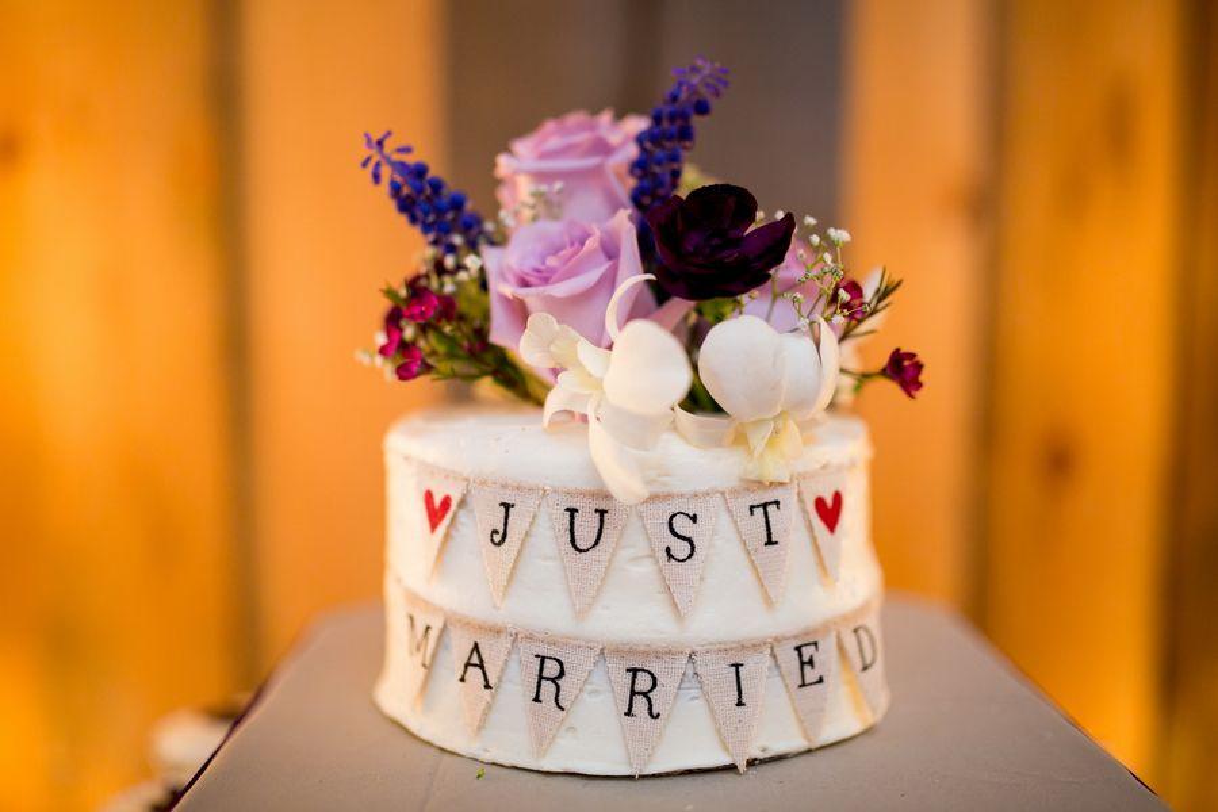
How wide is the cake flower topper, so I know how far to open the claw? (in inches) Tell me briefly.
About 7.4 inches.
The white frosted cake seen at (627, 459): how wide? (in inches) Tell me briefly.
Looks like 6.7 inches.
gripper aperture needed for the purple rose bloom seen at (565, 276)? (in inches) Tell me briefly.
Something like 1.9 inches.
